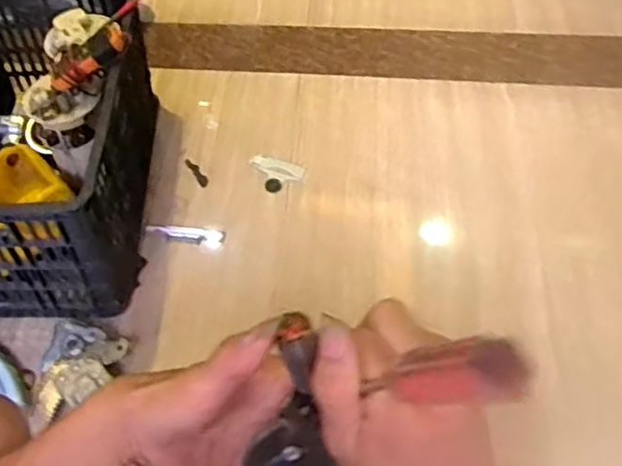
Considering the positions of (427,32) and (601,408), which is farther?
(427,32)

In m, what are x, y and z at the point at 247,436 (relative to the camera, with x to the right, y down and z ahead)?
(-0.039, 0.117, 0.415)

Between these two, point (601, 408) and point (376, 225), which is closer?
point (601, 408)

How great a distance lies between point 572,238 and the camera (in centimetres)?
107.0

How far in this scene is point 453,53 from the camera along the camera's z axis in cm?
128.3

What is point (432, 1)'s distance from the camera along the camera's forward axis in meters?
1.366

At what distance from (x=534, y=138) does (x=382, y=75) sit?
10.91 inches

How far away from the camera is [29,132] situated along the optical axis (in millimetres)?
1043

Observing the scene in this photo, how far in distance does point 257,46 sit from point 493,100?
0.447 metres

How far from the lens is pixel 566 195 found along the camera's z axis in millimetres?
1109

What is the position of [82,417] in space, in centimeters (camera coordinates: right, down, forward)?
(-13.2, 10.5, 39.1)

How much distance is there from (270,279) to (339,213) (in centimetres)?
15.9

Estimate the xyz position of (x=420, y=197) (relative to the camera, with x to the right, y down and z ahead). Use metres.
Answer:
(0.164, -0.059, 1.084)

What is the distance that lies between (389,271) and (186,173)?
354 millimetres

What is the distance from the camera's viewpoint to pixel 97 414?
1.282 ft

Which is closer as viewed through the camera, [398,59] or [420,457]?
[420,457]

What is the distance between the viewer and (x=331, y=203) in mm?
1084

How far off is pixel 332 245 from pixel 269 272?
4.09 inches

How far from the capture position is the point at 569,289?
1031mm

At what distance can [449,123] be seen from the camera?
1.165 meters

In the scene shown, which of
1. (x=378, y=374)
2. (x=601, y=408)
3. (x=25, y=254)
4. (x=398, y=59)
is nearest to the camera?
(x=378, y=374)

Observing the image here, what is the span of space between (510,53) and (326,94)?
0.356 metres

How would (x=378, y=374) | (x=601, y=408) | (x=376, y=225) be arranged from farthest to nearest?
1. (x=376, y=225)
2. (x=601, y=408)
3. (x=378, y=374)
